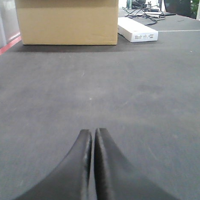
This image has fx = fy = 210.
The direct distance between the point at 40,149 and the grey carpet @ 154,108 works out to 0.234m.
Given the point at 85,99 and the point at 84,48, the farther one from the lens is the point at 84,48.
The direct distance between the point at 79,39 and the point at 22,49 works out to 0.234m.
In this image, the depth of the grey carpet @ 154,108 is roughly 0.430m.
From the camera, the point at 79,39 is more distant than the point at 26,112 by 0.443m.
